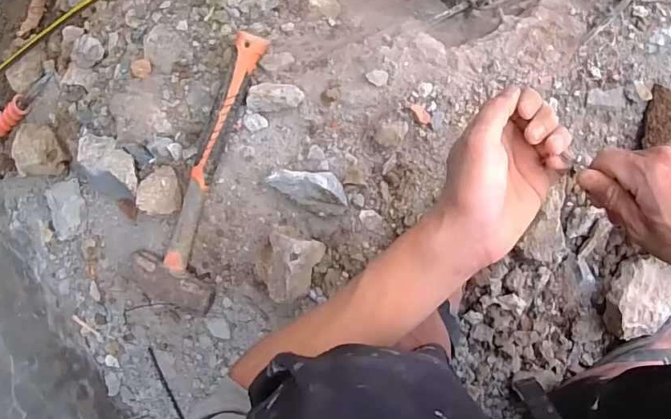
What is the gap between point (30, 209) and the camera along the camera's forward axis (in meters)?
0.740

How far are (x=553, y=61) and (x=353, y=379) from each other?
1.538 feet

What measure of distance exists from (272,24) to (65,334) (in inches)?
23.11

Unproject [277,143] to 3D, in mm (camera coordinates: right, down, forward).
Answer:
(-72, -81, 612)

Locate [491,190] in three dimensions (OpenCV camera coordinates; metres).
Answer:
(0.102, -0.011, 0.314)

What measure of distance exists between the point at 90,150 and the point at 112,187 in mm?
61

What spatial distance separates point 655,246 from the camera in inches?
11.72

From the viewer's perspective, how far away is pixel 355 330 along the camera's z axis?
35.9 centimetres

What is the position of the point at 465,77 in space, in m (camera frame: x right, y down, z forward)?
(0.148, -0.151, 0.540)

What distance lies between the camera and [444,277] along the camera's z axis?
0.343m

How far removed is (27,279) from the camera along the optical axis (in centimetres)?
67.3

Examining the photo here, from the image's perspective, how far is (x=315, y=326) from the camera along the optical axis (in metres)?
0.372

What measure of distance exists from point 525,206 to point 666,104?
289mm

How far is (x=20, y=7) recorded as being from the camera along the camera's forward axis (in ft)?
2.356

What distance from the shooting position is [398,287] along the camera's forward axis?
0.349 meters

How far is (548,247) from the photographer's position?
1.748ft
